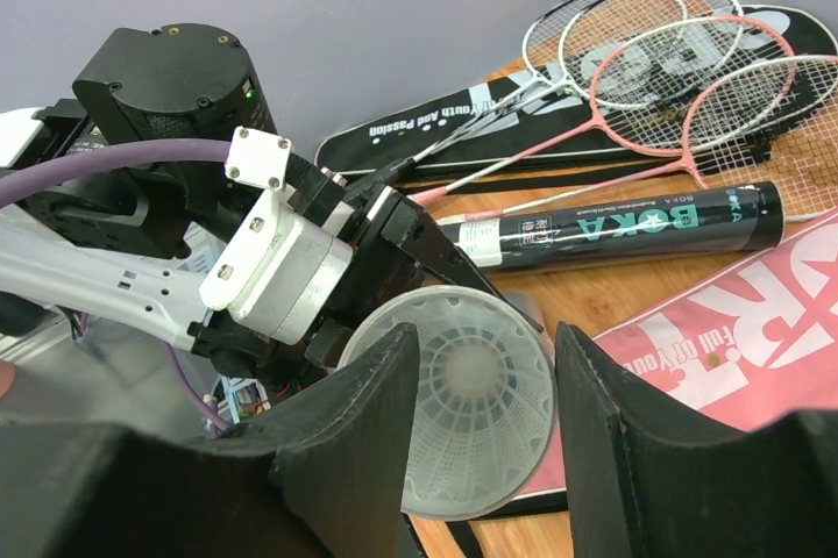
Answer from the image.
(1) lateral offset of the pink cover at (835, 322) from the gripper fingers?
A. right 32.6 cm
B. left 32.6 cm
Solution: A
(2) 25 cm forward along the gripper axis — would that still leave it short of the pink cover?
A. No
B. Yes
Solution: A
